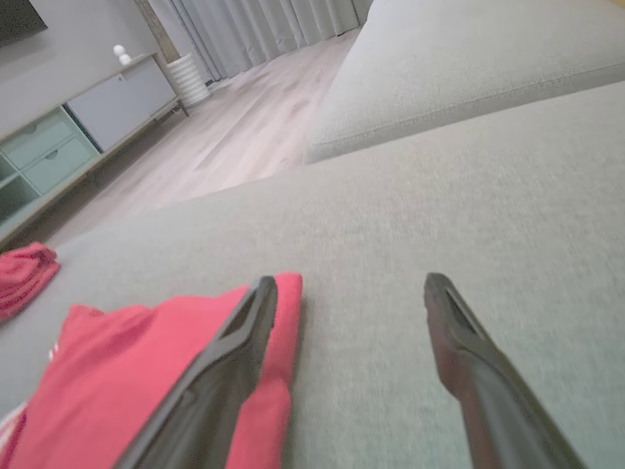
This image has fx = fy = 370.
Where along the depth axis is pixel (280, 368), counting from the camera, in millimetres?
193 millimetres.
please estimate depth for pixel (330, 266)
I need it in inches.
10.3 inches.
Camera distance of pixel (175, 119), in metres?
3.264 metres.
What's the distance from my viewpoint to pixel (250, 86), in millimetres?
3096 millimetres.
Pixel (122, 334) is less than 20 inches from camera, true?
Yep.
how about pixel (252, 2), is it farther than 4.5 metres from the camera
Nope.
